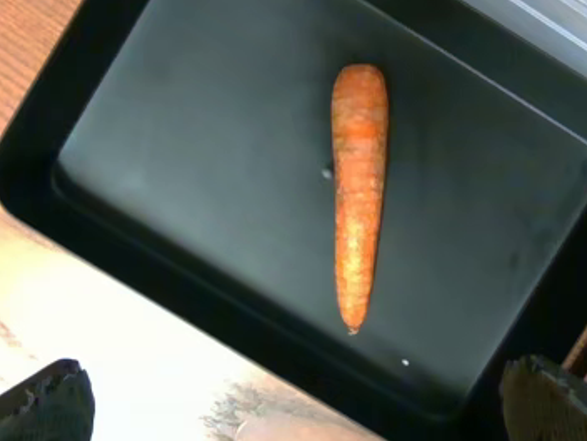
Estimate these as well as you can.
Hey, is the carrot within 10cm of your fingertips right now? No.
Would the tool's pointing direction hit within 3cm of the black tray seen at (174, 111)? No.
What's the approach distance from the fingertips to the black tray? 19.6cm.
